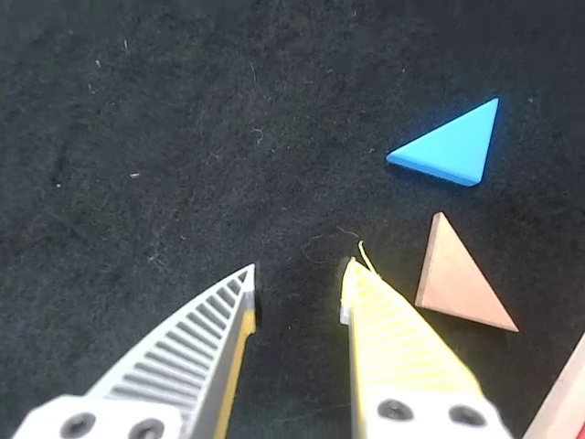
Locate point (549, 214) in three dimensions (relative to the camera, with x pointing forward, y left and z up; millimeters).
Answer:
(159, -102, 0)

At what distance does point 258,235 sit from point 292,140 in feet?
0.127

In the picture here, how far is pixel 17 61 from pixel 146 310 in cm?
10.7

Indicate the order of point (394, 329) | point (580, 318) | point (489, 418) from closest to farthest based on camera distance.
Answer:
1. point (489, 418)
2. point (394, 329)
3. point (580, 318)

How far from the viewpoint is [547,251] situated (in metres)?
0.157

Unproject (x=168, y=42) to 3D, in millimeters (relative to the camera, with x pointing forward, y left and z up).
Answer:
(163, 44, 67)

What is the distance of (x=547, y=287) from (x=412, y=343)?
9.3 centimetres

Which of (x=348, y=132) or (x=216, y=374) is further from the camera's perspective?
(x=348, y=132)

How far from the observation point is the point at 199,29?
0.164 m

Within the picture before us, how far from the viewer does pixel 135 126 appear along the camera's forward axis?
0.158m

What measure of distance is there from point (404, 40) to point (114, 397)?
158 millimetres

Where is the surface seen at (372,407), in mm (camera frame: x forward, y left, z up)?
(74, -16, -34)

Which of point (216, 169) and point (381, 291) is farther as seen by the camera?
point (216, 169)

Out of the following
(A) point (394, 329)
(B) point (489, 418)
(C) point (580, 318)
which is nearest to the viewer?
(B) point (489, 418)

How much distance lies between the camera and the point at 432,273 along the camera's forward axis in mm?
152

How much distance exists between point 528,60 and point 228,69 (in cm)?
12.1

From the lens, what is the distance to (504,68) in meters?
0.168

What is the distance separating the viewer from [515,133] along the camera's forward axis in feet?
0.537

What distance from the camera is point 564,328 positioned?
6.03 inches

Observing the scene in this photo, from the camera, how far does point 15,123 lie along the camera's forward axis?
0.156 metres

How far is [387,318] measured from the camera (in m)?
0.103

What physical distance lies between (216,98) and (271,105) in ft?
0.070
